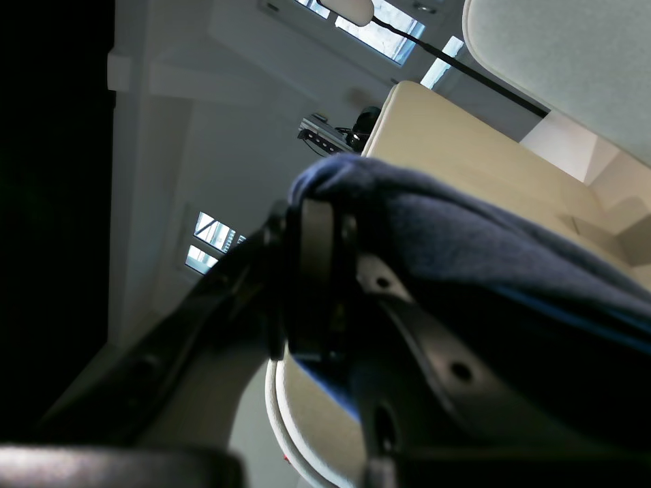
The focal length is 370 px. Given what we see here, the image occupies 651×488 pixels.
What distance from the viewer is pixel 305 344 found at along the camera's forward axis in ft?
0.325

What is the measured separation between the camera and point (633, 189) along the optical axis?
0.637 meters

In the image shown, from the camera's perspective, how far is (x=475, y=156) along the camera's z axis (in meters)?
0.573

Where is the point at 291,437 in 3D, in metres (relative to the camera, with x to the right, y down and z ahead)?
(-0.019, 0.105, 0.200)

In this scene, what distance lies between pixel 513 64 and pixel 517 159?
0.301 meters

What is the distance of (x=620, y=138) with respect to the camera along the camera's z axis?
40.7 centimetres

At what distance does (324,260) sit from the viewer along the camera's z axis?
0.316ft

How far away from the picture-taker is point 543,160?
0.695 metres

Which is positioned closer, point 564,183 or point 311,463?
point 311,463

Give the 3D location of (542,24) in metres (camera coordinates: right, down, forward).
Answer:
(0.205, -0.207, 0.357)

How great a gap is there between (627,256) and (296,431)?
62.2 centimetres

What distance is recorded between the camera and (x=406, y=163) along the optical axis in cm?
46.5

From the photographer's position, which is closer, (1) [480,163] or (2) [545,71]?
(2) [545,71]

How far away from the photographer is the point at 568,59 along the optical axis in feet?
1.219

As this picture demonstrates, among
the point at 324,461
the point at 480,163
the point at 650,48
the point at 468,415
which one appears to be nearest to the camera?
the point at 468,415

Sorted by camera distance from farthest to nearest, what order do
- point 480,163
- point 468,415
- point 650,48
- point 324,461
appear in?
1. point 480,163
2. point 650,48
3. point 324,461
4. point 468,415

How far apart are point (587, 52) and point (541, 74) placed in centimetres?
4.3

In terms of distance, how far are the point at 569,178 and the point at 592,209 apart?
8.3 centimetres

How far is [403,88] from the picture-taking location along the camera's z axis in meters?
0.636

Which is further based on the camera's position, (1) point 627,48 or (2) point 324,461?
(1) point 627,48

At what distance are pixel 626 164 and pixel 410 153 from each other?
0.464 meters

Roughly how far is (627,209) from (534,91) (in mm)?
387

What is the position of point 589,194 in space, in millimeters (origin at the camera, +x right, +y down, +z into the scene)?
(477, -90, 688)
